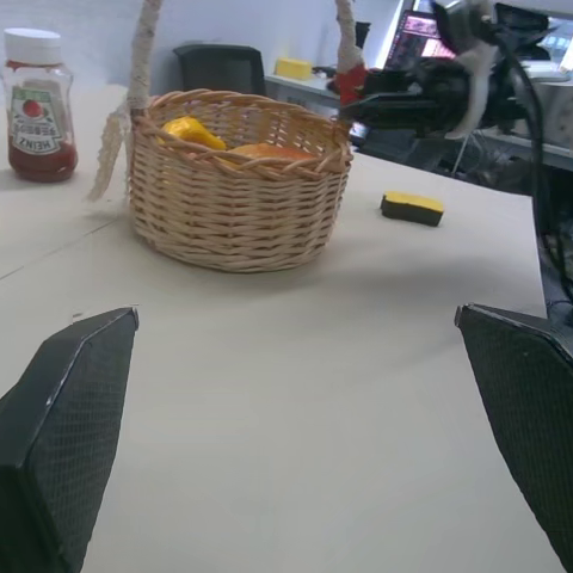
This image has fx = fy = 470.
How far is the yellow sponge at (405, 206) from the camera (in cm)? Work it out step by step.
Real span: about 7.3 cm
Opposite edges: (381, 202), (442, 214)
Span in the image = sqrt((442 - 381)^2 + (214 - 202)^2) = 62 px
Depth = focal length * real span / span in the image = 470 * 7.3 / 62 = 55.3 cm
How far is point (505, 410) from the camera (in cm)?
8.2
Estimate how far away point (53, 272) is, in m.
0.34
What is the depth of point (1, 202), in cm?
41.8
